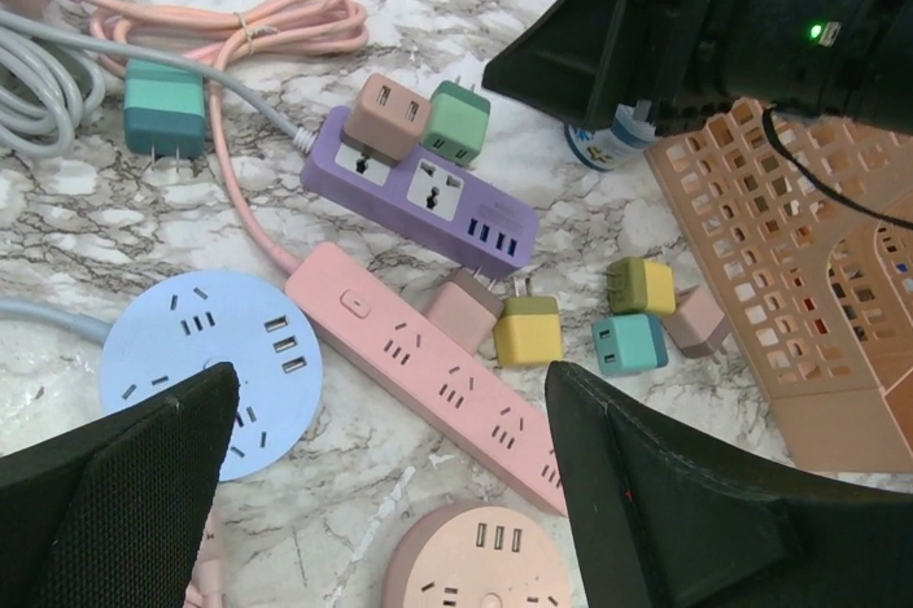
[request] Which side of the plug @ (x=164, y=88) are the jaws on in the picture, left or right?
(A) right (B) left
[reply] A
[request] is the robot hand on the right or left of the blue round socket hub in this shot?
(A) left (B) right
[reply] B
[request] Judging by the image, which way, down or up, should the purple power strip @ (x=419, y=196) go to reach the blue round socket hub?
(A) up (B) down
[reply] B
[request] I need the green cube @ (x=453, y=138) at the blue round socket hub. Do I move it left or right in the picture?
(A) right (B) left
[reply] B
[request] Pick left or right: where is the pink power strip @ (x=370, y=323) relative to the gripper in the picture?
(A) left (B) right
[reply] A
[request] left or right: which way does the purple power strip @ (x=419, y=196) go to reach the blue round socket hub?
(A) left (B) right
[reply] A
[request] If the camera-carrying gripper advances 2 inches, do the fingertips travel past the point even with the pink power strip @ (x=370, y=323)?
(A) Yes (B) No
[reply] B
